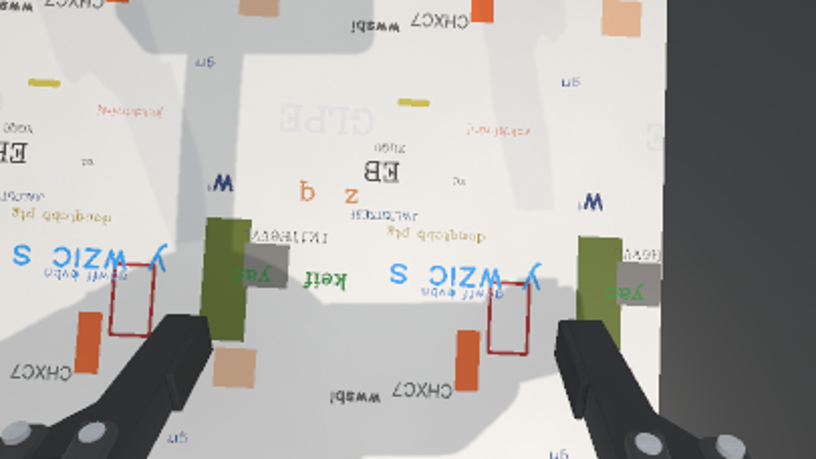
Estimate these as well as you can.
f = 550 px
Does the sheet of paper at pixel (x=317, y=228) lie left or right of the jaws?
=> left
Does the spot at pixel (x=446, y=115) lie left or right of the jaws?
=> right
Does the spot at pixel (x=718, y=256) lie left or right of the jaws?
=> right
